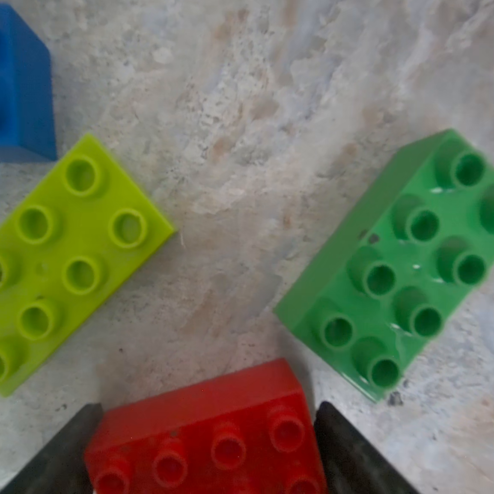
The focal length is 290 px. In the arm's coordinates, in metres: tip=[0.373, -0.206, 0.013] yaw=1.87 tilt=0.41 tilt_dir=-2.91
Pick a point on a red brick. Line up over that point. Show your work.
Red brick: at (209, 430)
Going straight down, the gripper lands at: (207, 411)
Gap right in the image ≈ 0.000 m
Gap up in the image ≈ 0.008 m (measured parallel to the ground, though from here the point appears below the landing spot)
Image right, in the arm's axes = (cos(yaw), sin(yaw)) = (cos(1.87), sin(1.87)) = (-0.295, 0.956)
Image up, in the arm's axes = (-sin(yaw), cos(yaw)) = (-0.956, -0.295)
Move = gap right × image right + gap up × image up = 0.000 × (-0.295, 0.956) + 0.008 × (-0.956, -0.295) = (-0.008, -0.002) m
New position = tip + move = (0.373, -0.206) + (-0.008, -0.002) = (0.365, -0.208) m
Length of the move = √((-0.008)² + (-0.002)²) = 0.008 m
Lined up before the move (within 0.02 m)? 0.008 < 0.02, so yes
